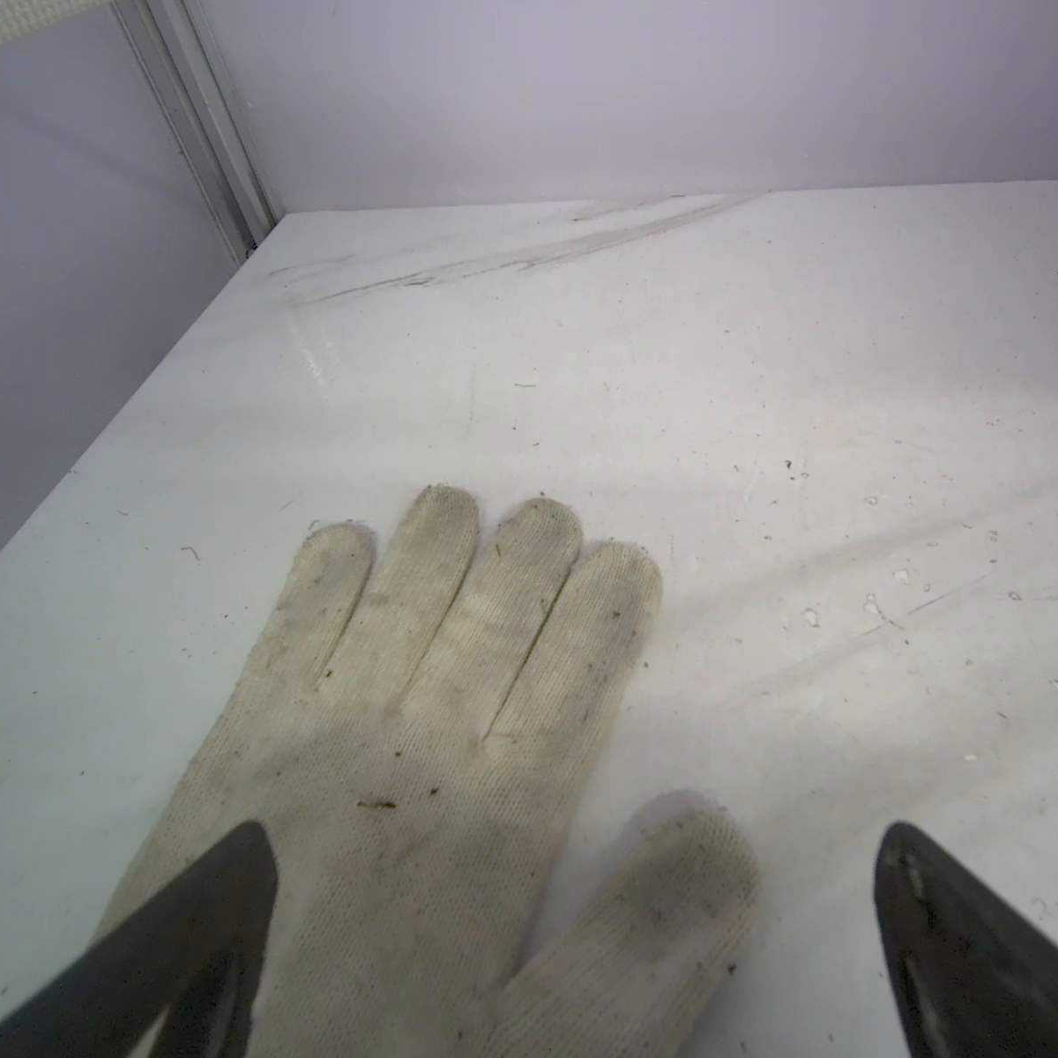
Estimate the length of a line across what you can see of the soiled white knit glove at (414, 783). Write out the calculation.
True size ≈ 14.7 cm
Opposite edges: (237, 688), (732, 955)
Size in the image = √((732 − 237)² + (955 − 688)²) = 562 px
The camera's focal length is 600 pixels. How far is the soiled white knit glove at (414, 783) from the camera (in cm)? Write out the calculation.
Depth = focal length × true size / size in the image = 600 × 14.7 / 562 = 15.7 cm
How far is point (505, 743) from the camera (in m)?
0.16
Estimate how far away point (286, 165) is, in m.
0.41
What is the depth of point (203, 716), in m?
0.18
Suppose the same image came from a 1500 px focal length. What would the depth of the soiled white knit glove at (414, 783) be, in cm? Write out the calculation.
Depth = focal length × true size / size in the image = 1500 × 14.7 / 562 = 39.2 cm
